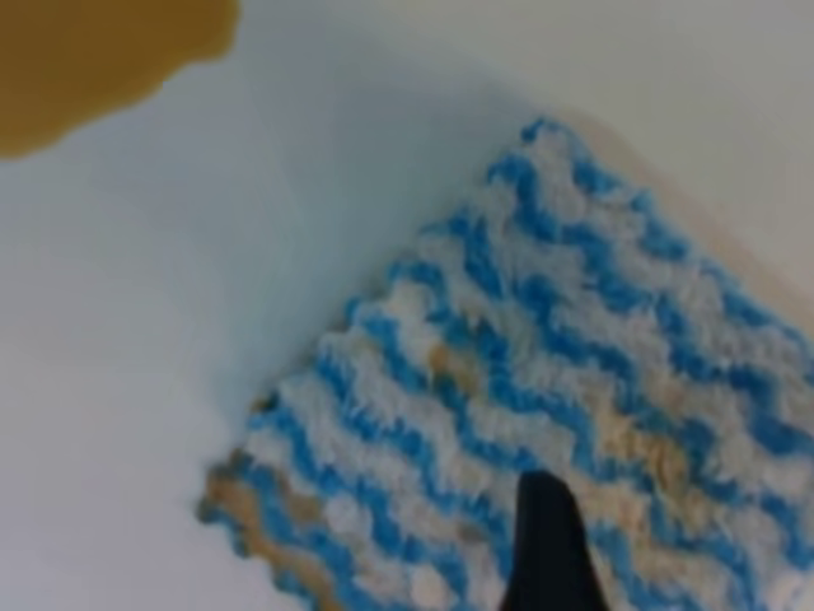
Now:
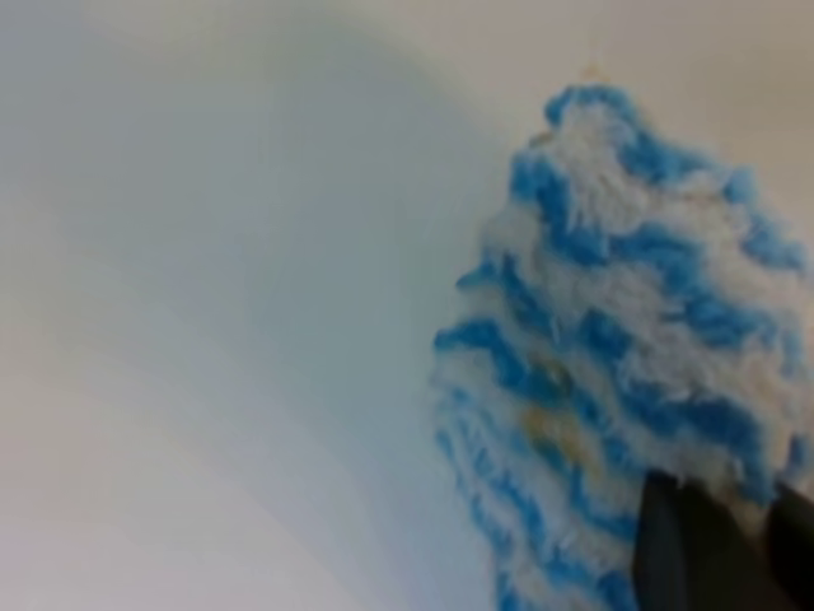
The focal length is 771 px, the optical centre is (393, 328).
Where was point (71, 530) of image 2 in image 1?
out of view
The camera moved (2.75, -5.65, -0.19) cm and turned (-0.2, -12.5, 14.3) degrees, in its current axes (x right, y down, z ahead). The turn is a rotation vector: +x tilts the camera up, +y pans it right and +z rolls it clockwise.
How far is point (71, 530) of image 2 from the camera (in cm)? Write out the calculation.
Same point in image 1: out of view, so can't triangulate
Depth ≈ 24.1 cm
